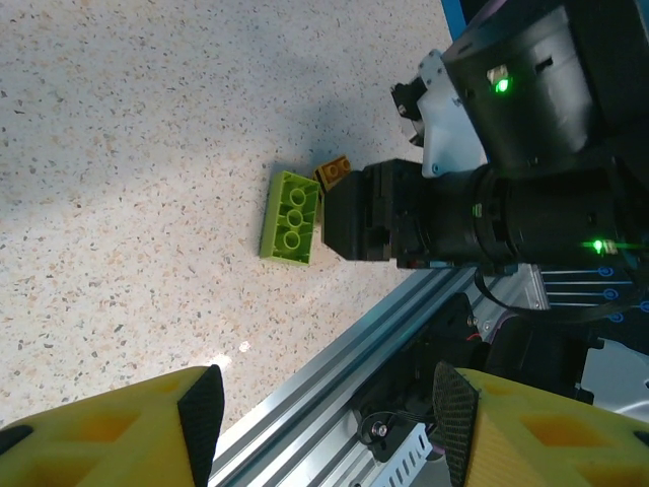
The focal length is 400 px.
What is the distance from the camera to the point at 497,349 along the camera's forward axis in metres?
0.315

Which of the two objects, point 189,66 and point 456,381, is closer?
point 456,381

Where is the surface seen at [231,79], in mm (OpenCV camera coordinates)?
(-68, -119, 286)

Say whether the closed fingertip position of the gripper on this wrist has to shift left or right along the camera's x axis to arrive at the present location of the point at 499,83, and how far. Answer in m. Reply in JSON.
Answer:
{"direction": "right", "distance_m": 0.065}

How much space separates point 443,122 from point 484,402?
0.212 m

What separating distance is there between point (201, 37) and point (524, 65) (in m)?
0.220

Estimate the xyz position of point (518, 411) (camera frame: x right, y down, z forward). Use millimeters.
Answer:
(34, 29, 68)

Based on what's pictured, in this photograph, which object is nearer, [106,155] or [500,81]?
[500,81]

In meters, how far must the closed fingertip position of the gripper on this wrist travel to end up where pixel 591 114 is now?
0.142

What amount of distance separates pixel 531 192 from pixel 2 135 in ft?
0.869

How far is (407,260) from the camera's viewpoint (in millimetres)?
240

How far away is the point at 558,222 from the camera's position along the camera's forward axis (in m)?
0.180

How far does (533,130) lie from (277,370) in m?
0.228

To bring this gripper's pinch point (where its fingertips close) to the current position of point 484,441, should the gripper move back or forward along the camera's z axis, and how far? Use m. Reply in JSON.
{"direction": "back", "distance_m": 0.025}

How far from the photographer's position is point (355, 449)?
337mm

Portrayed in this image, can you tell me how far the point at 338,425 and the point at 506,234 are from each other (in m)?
0.216

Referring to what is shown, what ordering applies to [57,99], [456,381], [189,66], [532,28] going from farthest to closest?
[189,66] > [57,99] > [532,28] > [456,381]

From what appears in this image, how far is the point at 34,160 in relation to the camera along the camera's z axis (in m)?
0.206

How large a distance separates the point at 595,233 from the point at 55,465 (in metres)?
0.196

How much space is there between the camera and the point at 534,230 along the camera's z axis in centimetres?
18.9

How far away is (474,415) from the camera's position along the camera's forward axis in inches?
2.85

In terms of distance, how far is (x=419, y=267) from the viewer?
0.813 feet

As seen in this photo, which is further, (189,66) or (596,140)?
(189,66)

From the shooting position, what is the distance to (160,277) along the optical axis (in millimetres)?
243

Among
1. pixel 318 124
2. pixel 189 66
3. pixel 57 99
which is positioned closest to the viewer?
pixel 57 99

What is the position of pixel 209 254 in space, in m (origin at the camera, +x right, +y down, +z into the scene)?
(-0.077, 0.008, 0.265)

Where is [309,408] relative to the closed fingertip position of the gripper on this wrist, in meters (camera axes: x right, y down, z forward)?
(-0.013, 0.096, 0.218)
